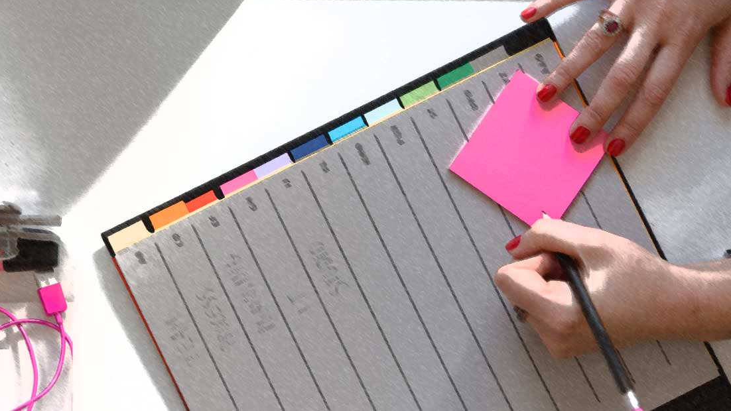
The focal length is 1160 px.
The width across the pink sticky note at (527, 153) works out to 0.08 m.
